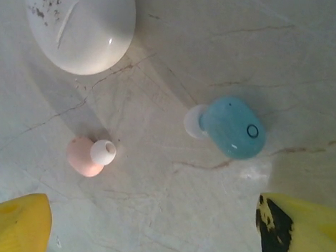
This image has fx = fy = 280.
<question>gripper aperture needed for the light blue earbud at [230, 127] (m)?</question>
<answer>0.016m</answer>
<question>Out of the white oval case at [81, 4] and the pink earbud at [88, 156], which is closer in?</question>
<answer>the white oval case</answer>
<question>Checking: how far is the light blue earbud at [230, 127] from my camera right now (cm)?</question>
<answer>8.6cm</answer>
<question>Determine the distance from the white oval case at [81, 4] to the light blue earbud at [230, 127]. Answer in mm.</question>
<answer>64mm</answer>
